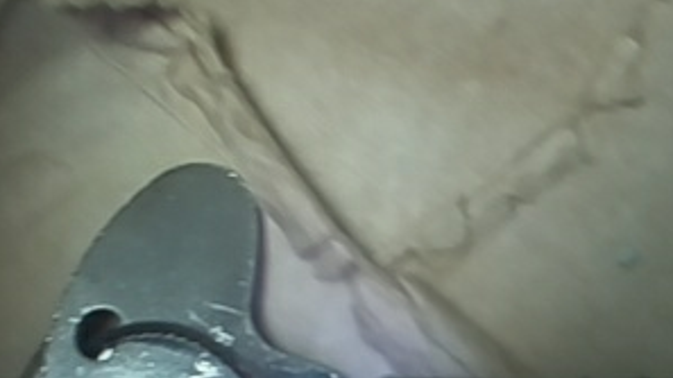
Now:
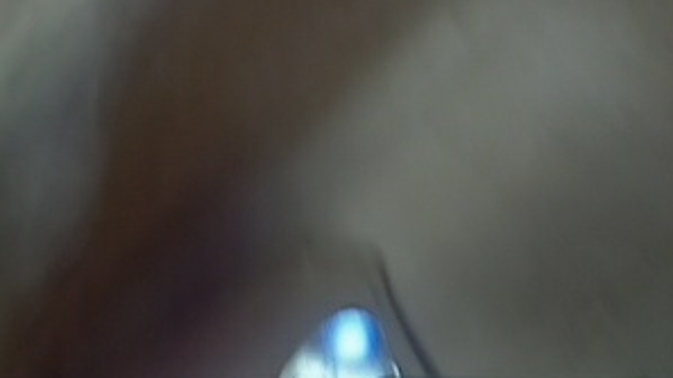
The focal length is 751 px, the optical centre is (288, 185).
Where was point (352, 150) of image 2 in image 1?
out of view
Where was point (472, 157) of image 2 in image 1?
out of view
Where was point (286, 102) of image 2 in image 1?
out of view
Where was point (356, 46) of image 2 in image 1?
out of view
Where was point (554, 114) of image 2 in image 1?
out of view
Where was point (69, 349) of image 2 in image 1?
out of view
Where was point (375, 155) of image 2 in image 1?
out of view
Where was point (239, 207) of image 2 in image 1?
out of view
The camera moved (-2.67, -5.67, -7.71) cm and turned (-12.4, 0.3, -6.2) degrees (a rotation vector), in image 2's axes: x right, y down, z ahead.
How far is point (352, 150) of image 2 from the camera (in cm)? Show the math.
Match in image 1: out of view, so can't triangulate
Depth by eye ≈ 16.3 cm
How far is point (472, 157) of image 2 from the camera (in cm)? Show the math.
Match in image 1: out of view, so can't triangulate
Depth by eye ≈ 16.0 cm
